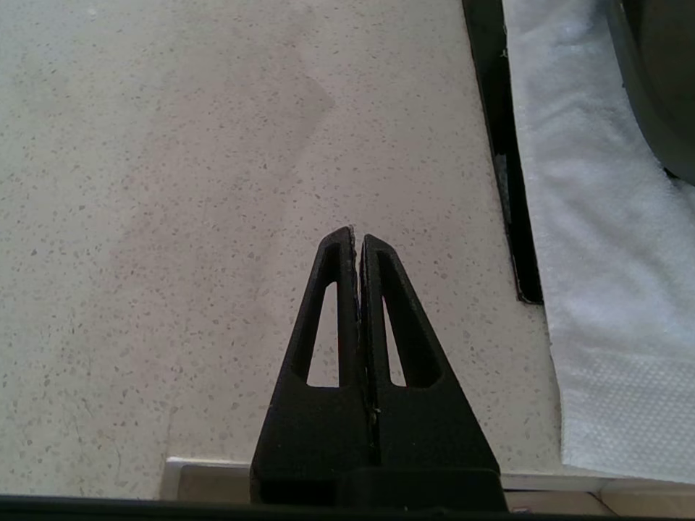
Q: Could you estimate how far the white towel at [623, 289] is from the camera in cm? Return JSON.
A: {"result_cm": 31.9}
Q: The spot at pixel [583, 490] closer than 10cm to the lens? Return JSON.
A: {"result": false}
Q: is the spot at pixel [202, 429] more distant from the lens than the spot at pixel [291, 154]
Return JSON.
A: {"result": false}
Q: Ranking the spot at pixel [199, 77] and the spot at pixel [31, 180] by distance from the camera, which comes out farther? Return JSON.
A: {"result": "spot at pixel [199, 77]"}
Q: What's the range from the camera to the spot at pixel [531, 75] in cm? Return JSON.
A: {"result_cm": 40.5}
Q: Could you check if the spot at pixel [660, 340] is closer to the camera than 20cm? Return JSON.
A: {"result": false}
